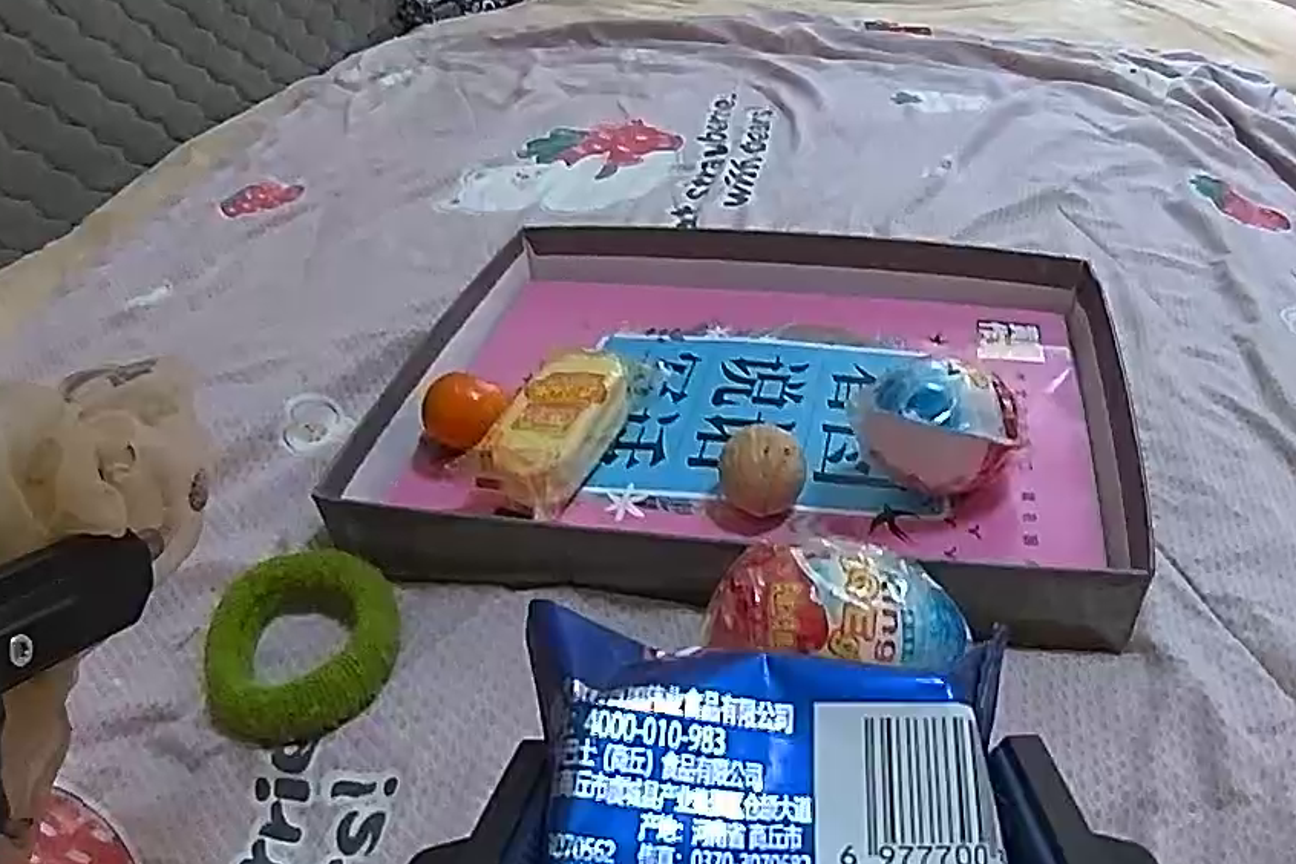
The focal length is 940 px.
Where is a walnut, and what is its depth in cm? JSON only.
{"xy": [760, 471], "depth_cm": 33.6}
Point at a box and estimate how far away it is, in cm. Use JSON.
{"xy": [1117, 425], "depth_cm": 36.4}
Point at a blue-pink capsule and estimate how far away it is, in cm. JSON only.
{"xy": [933, 417], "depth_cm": 31.8}
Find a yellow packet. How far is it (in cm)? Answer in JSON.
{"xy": [561, 409], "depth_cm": 36.2}
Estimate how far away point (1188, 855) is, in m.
0.237
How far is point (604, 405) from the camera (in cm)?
37.2
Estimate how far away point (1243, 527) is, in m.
0.342
